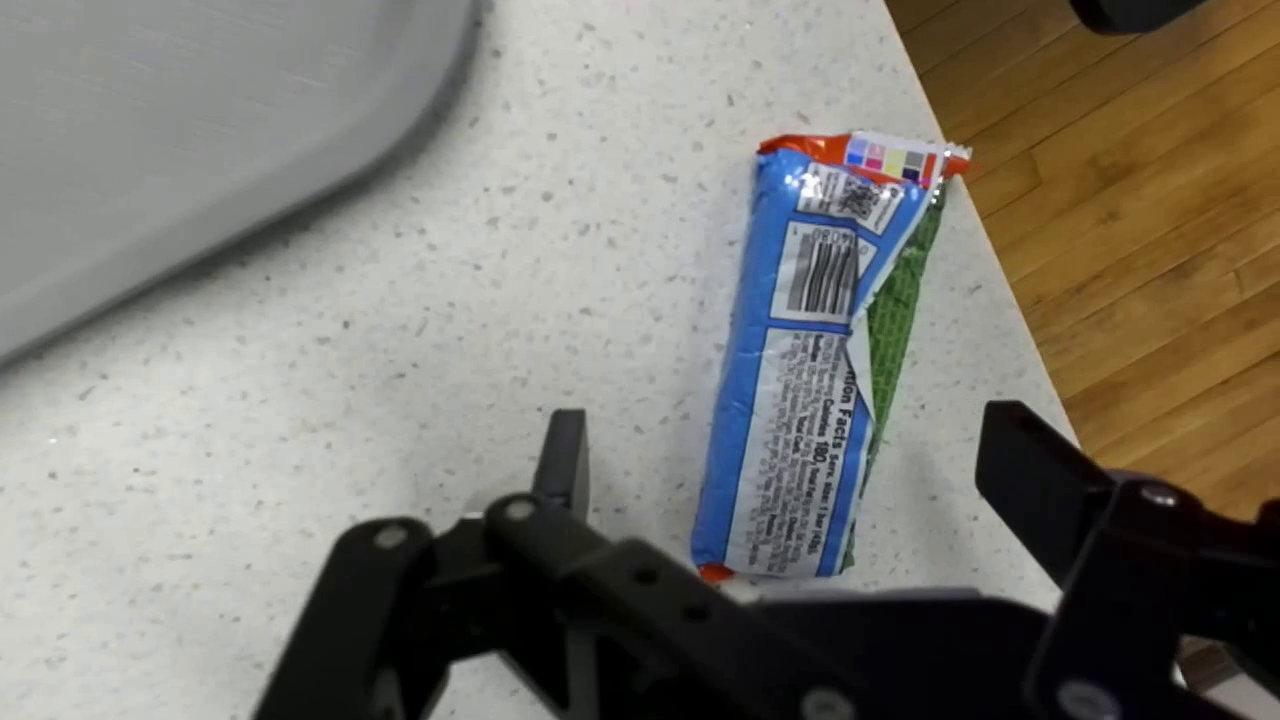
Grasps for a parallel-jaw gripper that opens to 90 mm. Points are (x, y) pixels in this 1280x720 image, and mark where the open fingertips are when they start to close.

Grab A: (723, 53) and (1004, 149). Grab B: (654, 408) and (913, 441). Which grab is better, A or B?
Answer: B

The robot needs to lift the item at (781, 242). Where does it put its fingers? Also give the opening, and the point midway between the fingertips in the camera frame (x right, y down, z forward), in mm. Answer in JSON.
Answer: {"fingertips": [[679, 359], [916, 386]], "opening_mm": 66, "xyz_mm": [41, 6, 196]}

